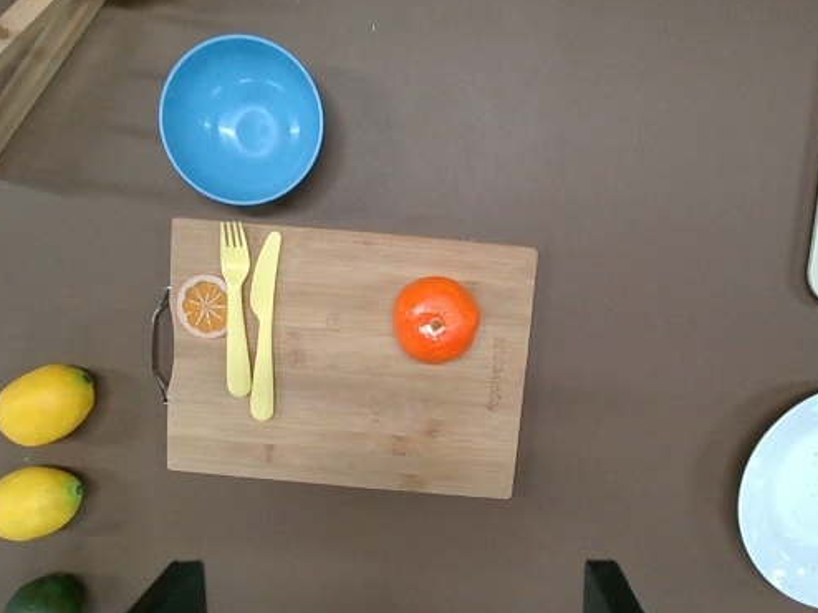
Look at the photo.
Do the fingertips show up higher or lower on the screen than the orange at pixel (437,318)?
lower

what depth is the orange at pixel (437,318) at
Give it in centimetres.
approximately 53.2 centimeters

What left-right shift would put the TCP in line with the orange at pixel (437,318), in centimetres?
1.0 centimeters to the right

